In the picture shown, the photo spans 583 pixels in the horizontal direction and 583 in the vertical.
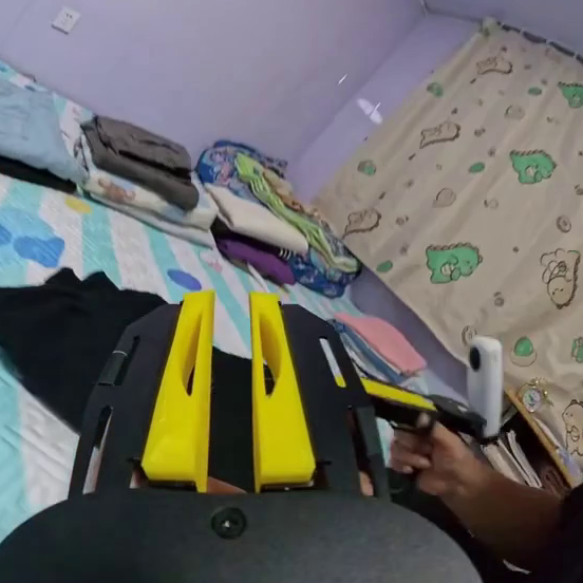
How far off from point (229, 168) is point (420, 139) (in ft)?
4.08

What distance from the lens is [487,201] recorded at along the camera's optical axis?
141.0 centimetres

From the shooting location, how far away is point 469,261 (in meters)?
1.43

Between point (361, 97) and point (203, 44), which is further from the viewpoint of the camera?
point (361, 97)

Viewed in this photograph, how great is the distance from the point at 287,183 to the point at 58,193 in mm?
1863

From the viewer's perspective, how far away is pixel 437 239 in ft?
5.02

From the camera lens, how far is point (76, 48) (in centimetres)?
100.2

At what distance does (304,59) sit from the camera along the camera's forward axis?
5.986 feet

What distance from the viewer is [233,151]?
73.10 inches

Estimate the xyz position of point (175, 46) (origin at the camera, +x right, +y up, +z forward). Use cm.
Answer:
(-62.0, 147.8, 132.8)

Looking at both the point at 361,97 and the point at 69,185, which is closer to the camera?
the point at 69,185

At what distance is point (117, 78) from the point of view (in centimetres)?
126.0

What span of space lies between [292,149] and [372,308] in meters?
1.45

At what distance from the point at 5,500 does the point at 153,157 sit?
773 millimetres

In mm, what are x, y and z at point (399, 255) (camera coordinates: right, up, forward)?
(610, 201, 1624)

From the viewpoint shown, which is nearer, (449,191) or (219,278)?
(219,278)

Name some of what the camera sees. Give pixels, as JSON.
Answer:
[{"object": "black shorts", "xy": [64, 326]}, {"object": "patterned curtain", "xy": [561, 221]}]

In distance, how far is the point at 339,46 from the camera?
1877mm
